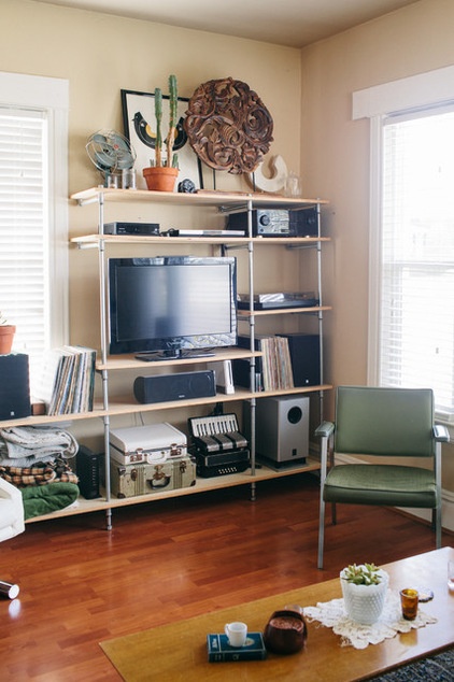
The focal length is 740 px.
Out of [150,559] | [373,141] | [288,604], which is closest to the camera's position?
[288,604]

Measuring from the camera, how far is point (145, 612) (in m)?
2.91

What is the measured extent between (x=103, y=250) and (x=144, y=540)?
1459 mm

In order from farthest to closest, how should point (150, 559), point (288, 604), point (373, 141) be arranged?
1. point (373, 141)
2. point (150, 559)
3. point (288, 604)

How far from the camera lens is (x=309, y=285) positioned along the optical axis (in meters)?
4.66

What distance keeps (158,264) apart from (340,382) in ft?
4.40

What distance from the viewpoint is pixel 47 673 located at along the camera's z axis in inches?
98.2

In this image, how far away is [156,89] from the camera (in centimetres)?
388

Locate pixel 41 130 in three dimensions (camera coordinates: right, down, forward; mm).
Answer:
(-962, -1090, 3846)

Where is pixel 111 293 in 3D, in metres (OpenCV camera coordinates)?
(-0.59, -0.24, 3.78)

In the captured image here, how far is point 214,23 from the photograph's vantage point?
4113mm

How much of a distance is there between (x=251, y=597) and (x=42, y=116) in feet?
8.43

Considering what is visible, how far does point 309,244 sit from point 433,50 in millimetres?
1342

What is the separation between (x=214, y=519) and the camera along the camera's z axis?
3.91 m

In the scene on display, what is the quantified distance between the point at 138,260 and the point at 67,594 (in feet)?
5.46

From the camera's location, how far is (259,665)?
76.5 inches

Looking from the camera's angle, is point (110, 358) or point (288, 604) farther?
point (110, 358)

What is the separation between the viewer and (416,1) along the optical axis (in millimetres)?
3744

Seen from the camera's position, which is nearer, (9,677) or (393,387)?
(9,677)

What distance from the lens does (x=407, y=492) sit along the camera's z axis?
3.17 m

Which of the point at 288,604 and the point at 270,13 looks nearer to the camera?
the point at 288,604

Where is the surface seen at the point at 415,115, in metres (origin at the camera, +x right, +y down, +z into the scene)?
(0.97, -1.15, 3.80)

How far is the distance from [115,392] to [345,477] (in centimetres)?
143
